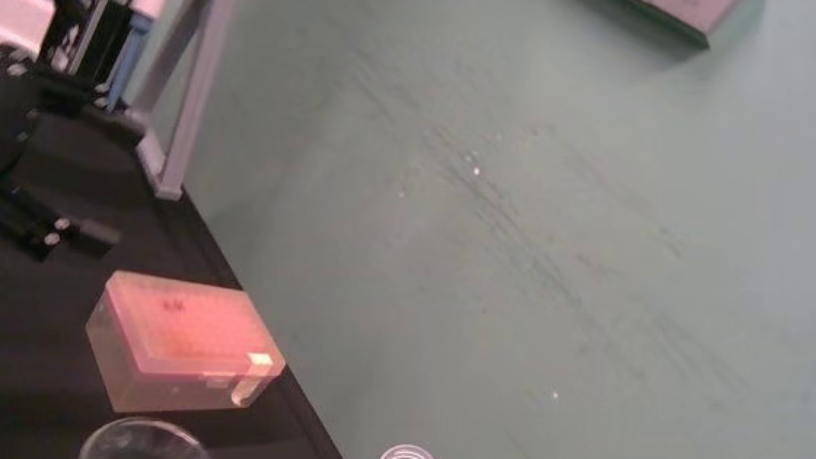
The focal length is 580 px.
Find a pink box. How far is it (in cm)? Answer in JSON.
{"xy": [177, 347], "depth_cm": 37.6}
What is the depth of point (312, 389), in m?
1.000
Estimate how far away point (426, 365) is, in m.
0.863
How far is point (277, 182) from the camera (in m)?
1.096
